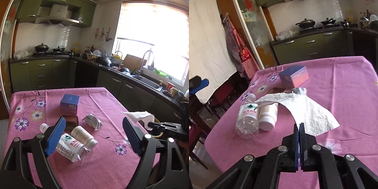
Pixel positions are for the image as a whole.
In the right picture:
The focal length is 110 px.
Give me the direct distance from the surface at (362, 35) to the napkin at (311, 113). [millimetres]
1263mm
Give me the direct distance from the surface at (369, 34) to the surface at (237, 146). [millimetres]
1258mm
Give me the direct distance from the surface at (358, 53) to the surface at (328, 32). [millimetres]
604mm
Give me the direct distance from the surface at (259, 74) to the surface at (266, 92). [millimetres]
254mm
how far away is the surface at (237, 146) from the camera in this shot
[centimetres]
25.7cm
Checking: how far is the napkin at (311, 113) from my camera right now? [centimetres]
14.0cm
